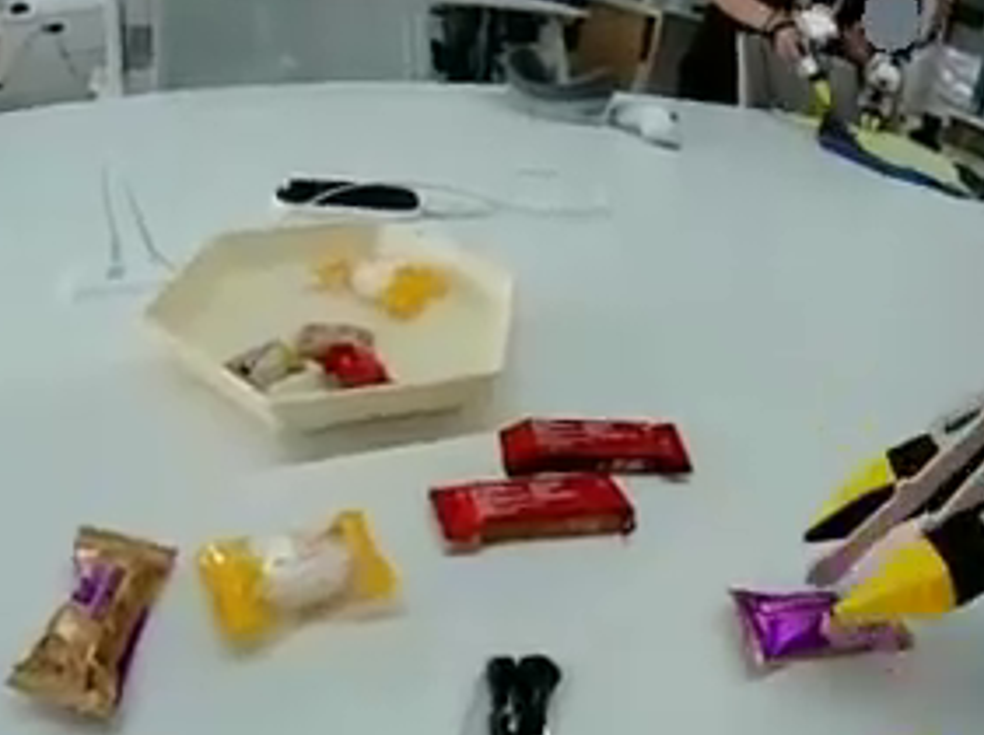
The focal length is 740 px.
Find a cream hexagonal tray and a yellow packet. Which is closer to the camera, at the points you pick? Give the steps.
Cream hexagonal tray: at (246, 292), depth ≈ 45.3 cm
Yellow packet: at (271, 582), depth ≈ 26.4 cm
Depths: 26.4 < 45.3
Closer to the camera: yellow packet
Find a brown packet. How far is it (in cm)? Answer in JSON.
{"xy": [75, 666], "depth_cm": 21.9}
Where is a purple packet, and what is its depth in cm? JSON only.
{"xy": [782, 624], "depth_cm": 27.3}
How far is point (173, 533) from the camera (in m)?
0.30
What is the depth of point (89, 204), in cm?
57.5
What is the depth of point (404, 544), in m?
0.31
